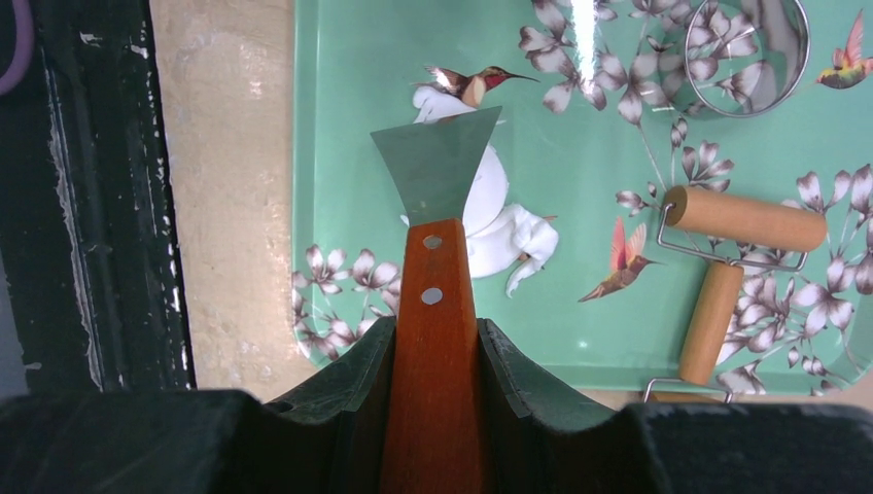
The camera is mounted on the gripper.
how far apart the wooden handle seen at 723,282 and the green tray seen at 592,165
12.5cm.
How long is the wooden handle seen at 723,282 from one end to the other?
9.1cm.
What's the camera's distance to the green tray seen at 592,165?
31.8cm.
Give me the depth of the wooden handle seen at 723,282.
31.6cm.
